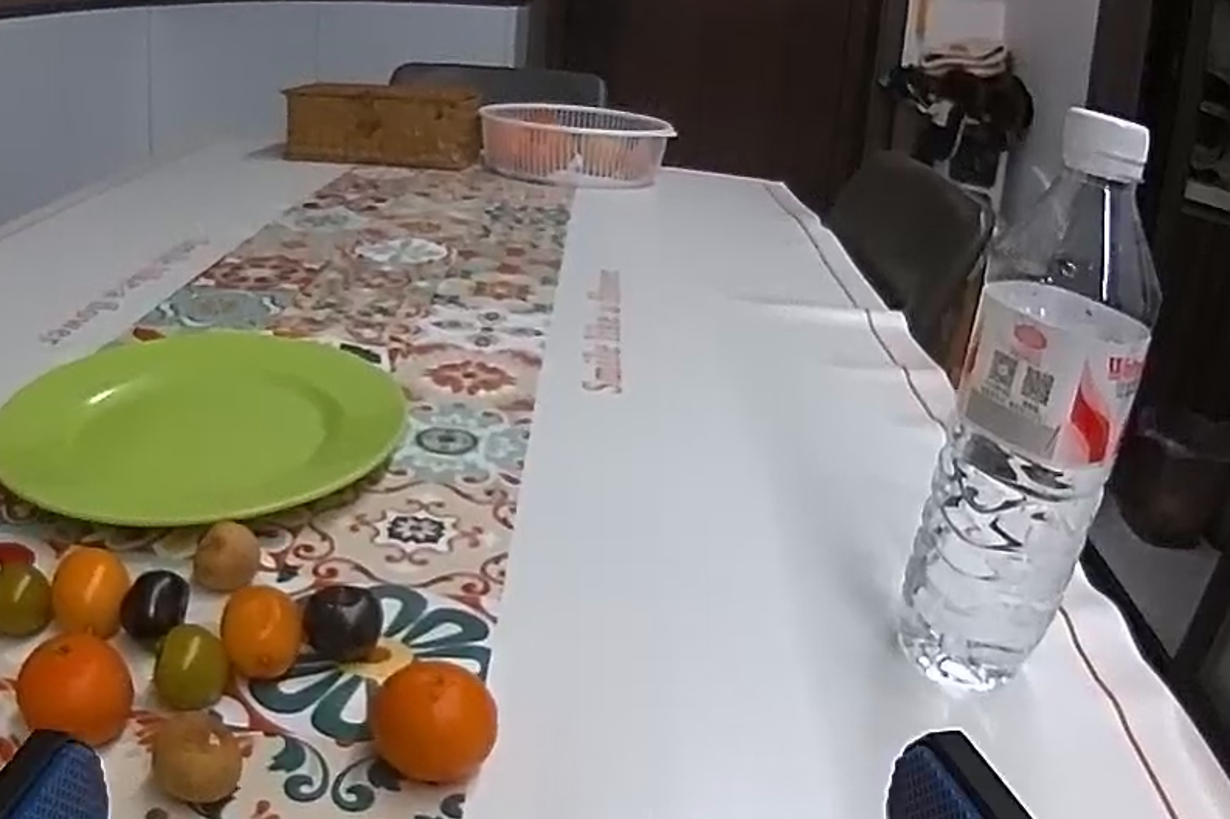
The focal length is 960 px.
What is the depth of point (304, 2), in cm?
202.3
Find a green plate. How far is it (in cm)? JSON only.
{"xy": [186, 428], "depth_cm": 48.9}
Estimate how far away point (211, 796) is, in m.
0.265
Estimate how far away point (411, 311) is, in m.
0.691
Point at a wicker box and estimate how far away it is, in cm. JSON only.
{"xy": [332, 121], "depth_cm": 121.2}
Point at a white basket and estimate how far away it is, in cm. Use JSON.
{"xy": [531, 141], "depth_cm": 115.8}
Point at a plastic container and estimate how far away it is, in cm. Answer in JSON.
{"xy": [1057, 352], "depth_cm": 27.6}
